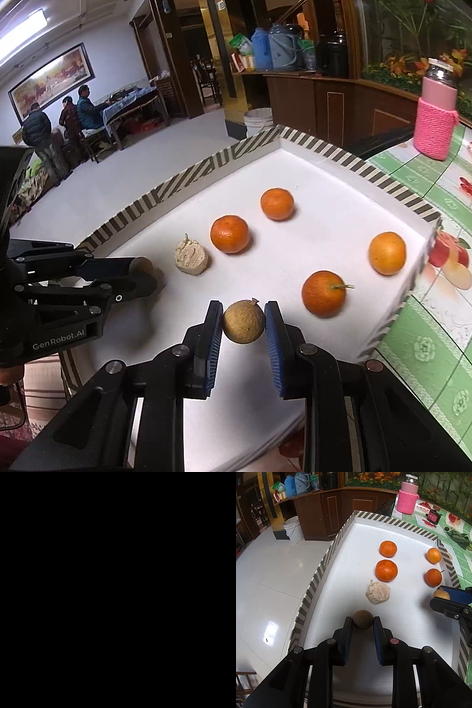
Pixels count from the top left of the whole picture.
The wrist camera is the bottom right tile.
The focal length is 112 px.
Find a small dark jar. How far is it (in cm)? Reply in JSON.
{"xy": [433, 516], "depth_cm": 32.6}
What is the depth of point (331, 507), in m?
1.01
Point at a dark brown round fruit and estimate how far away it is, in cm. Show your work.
Position in the image: (363, 622)
Edge pixels: (352, 620), (373, 620)
Apparent span = 373 - 352 = 21 px
Physical span ~ 2.2 cm
Distance = focal length * physical span / apparent span = 112 * 2.2 / 21 = 11.7 cm
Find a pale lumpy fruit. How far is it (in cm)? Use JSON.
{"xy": [377, 593], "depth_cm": 13.6}
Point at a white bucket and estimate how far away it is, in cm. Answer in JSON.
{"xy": [293, 528], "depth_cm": 119.8}
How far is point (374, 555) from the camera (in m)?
0.19
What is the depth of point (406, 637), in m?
0.13
